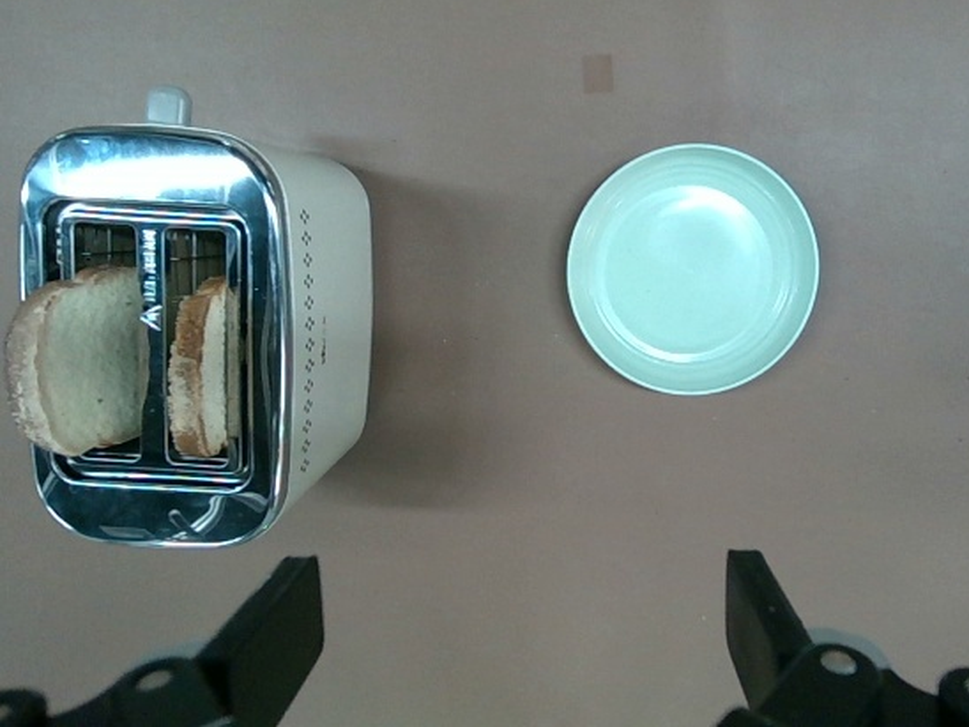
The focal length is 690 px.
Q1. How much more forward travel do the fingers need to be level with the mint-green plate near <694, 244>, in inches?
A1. 15.7 inches

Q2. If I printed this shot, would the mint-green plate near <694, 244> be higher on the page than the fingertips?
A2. yes

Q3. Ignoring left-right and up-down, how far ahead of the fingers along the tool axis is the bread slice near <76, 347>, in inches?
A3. 8.4 inches

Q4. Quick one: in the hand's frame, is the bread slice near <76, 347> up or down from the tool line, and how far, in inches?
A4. up 0.9 inches

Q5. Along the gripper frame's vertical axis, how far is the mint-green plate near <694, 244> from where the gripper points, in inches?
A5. up 3.2 inches

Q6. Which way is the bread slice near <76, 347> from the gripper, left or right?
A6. left

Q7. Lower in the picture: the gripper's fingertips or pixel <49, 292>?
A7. the gripper's fingertips

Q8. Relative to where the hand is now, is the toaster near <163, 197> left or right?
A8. left

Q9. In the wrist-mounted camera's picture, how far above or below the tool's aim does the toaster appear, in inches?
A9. up 4.2 inches

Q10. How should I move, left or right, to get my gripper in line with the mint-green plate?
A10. right

